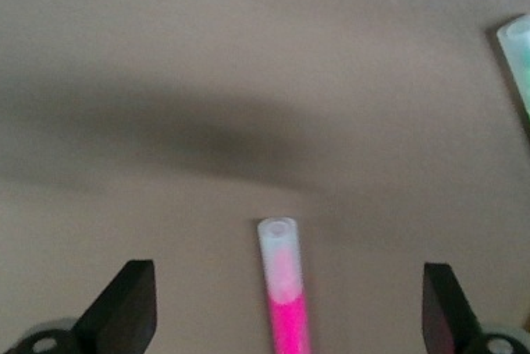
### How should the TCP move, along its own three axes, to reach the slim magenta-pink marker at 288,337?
Shift 0.5cm to the left, 5.3cm down and 7.6cm forward.

